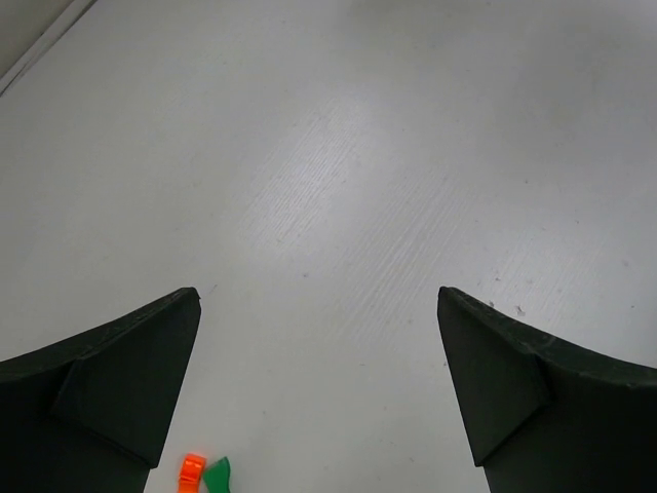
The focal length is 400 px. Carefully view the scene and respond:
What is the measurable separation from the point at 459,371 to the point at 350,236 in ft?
0.826

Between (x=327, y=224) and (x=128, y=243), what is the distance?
0.180 metres

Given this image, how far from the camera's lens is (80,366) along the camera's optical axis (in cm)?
8.1

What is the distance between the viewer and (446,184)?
38.7 cm

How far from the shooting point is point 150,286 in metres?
0.352

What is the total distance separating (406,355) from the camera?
355mm

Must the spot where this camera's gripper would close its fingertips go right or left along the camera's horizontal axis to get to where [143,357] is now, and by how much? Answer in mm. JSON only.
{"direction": "left", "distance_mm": 45}

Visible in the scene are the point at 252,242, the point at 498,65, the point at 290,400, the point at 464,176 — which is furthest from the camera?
the point at 498,65

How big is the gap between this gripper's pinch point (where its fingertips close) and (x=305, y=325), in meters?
0.211

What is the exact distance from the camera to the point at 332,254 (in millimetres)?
367

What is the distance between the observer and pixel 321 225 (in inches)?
14.64

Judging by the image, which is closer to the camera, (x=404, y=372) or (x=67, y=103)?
(x=404, y=372)

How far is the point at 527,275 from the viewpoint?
1.231ft

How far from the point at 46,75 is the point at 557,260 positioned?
52.3 cm

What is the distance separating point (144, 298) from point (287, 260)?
130 mm

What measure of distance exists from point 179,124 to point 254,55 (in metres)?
0.103

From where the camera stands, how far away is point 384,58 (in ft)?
1.342

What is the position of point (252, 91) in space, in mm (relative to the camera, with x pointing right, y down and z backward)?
(-78, -158, -393)

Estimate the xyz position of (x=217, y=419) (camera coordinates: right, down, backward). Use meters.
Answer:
(-0.096, 0.140, -0.335)

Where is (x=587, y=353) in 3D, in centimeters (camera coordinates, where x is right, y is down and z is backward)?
(5.3, 2.1, -8.2)

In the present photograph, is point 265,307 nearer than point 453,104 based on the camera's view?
Yes

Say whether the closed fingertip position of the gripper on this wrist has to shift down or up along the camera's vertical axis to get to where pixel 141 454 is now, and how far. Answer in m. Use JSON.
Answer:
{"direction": "down", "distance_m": 0.038}

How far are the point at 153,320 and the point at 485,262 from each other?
1.067ft

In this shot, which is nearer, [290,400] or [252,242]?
[290,400]

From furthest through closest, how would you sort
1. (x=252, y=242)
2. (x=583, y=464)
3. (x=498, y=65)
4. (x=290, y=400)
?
1. (x=498, y=65)
2. (x=252, y=242)
3. (x=290, y=400)
4. (x=583, y=464)

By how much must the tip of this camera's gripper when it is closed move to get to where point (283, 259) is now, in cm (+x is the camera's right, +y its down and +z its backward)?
(-3.7, -1.0, -21.5)

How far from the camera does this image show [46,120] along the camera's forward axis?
1.233 ft
